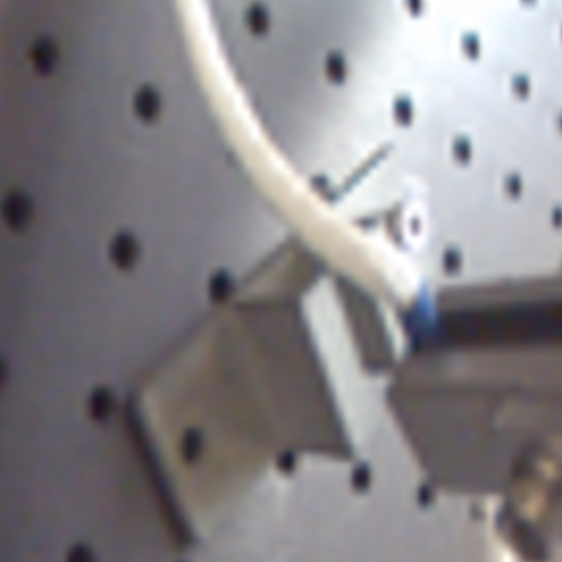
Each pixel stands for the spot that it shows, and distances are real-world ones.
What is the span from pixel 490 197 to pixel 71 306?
13.3 centimetres

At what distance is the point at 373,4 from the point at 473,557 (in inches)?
4.69

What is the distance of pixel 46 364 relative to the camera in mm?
167

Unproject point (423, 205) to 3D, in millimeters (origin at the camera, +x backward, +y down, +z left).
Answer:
(-223, -15, -36)

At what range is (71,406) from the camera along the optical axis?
17.0 centimetres

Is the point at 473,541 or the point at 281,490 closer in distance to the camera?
the point at 281,490

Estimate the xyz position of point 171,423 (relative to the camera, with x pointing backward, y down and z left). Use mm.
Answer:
(-180, 22, 22)

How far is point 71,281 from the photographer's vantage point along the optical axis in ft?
0.562

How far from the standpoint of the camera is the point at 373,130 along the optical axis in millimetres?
223

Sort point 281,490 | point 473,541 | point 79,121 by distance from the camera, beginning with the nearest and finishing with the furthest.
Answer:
point 79,121
point 281,490
point 473,541

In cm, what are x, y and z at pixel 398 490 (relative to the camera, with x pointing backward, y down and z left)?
(-22.6, 4.1, -3.1)

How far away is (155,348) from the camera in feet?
0.599

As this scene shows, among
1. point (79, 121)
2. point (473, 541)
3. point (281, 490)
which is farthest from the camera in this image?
point (473, 541)

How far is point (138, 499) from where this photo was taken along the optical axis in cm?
17.9

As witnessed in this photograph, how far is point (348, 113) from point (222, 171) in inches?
1.58

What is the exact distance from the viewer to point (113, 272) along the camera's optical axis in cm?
17.7

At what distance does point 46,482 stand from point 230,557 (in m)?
0.047

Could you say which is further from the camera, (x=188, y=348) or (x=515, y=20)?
(x=515, y=20)

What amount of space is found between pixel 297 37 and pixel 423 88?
0.144 ft

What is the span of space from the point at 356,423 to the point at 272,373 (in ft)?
0.070

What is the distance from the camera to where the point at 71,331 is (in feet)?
0.560

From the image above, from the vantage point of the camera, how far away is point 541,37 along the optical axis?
272mm
